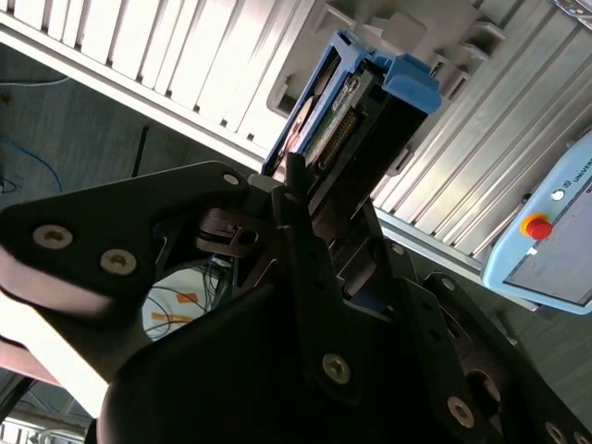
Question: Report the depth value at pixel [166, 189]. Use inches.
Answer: 3.7 inches

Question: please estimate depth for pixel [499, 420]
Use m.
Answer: 0.091 meters

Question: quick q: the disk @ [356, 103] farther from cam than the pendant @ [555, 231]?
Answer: Nope

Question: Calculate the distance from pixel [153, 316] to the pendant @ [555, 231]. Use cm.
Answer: 157.0 centimeters

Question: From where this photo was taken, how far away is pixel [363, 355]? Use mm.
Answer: 82 millimeters

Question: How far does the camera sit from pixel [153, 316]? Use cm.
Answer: 164.4 centimeters

